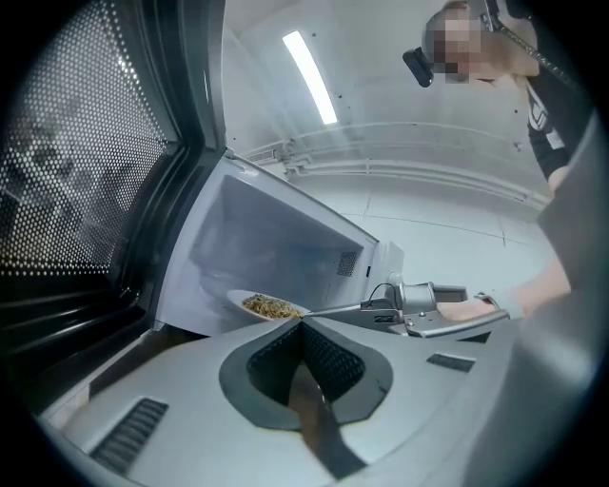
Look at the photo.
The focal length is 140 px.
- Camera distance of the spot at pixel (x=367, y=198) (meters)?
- around 2.388 meters
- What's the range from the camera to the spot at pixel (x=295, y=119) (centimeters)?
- around 216.9 centimeters
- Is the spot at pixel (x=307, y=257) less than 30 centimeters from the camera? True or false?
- false
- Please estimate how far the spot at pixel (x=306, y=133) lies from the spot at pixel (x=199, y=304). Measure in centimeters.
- around 274.0 centimeters
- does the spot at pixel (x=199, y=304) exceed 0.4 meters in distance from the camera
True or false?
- false
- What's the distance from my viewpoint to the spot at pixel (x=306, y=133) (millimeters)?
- around 2081 millimeters
